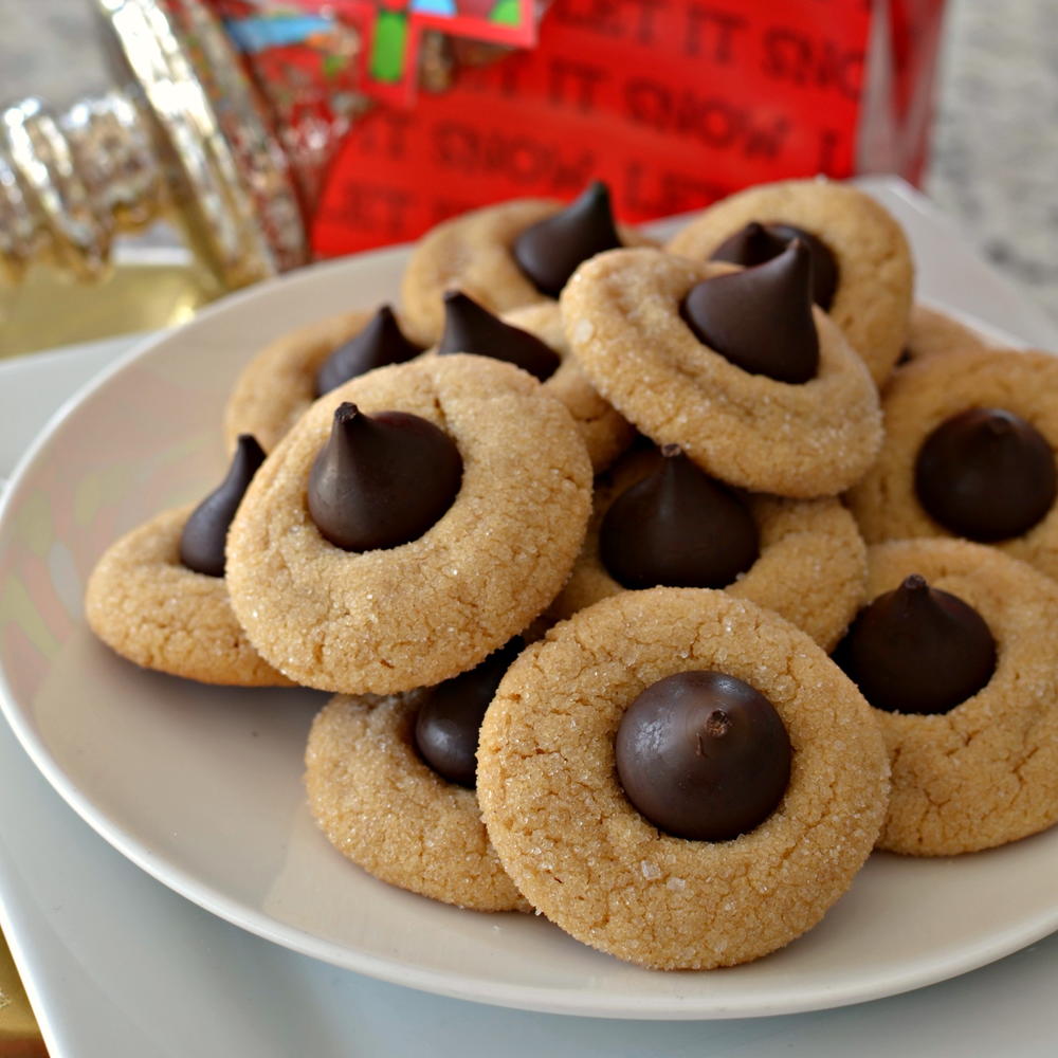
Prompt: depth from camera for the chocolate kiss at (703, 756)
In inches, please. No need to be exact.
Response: Approximately 9 inches.

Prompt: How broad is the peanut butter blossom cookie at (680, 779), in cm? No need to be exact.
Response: I'd put it at 5 centimeters.

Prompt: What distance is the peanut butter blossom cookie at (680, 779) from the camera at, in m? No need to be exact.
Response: 0.23 meters or so.

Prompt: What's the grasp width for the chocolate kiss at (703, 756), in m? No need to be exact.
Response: It measures about 0.02 meters.

